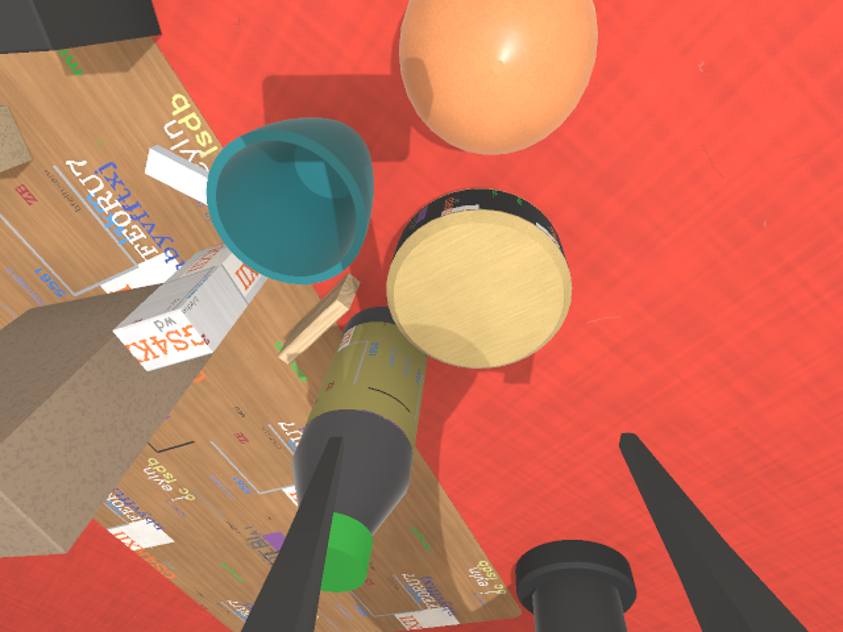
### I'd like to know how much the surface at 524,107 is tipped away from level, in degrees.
25°

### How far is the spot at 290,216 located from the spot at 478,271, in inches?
3 inches

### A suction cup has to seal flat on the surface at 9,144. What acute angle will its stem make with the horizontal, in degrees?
0°

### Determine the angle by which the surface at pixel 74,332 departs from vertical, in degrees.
0°

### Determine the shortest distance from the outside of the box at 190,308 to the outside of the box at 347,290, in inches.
1 inch

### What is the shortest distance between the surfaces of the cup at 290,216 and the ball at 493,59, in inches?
1 inch

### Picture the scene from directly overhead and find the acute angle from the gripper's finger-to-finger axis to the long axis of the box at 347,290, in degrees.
46°

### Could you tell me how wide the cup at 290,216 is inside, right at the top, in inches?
2 inches

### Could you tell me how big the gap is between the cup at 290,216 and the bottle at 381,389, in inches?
2 inches

